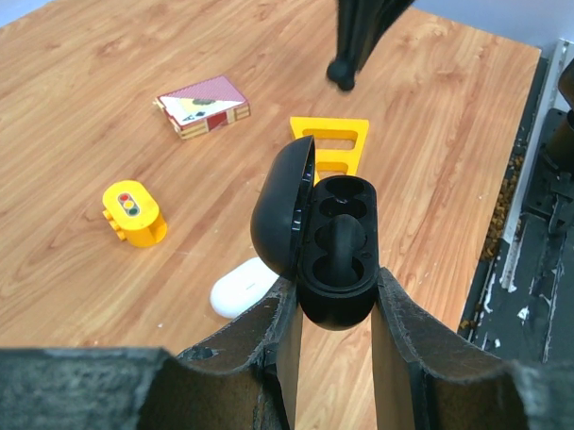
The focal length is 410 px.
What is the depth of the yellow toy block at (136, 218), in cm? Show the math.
Actual size ≈ 6.9 cm
Edges: (113, 184), (153, 244)
Size in pixels = √((153 − 113)² + (244 − 184)²) = 72 px
Depth = focal length × actual size ÷ size in pixels = 410 × 6.9 ÷ 72 = 39.3 cm
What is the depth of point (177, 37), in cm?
58.8
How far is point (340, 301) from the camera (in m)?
0.112
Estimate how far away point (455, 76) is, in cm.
59.8
